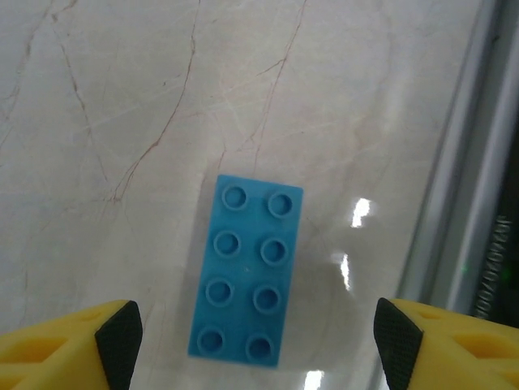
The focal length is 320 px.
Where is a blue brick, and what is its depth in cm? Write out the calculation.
Location: (242, 300)
Edges: (232, 361), (260, 181)
Size in the image = sqrt((260 - 232)**2 + (361 - 181)**2) = 182 px
Physical size ~ 6.1 cm
Distance = focal length * physical size / size in the image = 320 * 6.1 / 182 = 10.7 cm
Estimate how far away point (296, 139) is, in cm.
13.5
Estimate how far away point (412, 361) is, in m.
0.072
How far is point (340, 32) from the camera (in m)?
0.141
